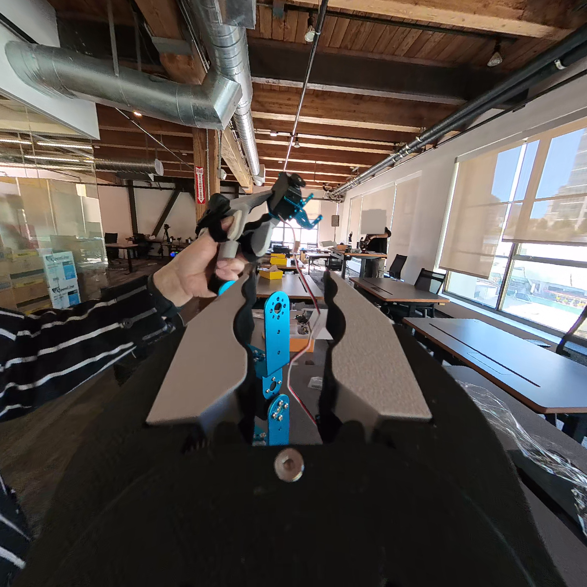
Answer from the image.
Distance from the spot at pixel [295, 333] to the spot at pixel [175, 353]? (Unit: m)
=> 1.49 m
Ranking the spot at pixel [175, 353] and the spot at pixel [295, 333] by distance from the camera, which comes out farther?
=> the spot at pixel [295, 333]
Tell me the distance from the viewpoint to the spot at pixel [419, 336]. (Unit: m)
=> 2.10 m
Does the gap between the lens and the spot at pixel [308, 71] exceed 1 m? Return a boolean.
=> true
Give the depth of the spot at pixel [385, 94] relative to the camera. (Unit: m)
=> 3.07 m
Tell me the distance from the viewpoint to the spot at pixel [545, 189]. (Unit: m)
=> 3.13 m
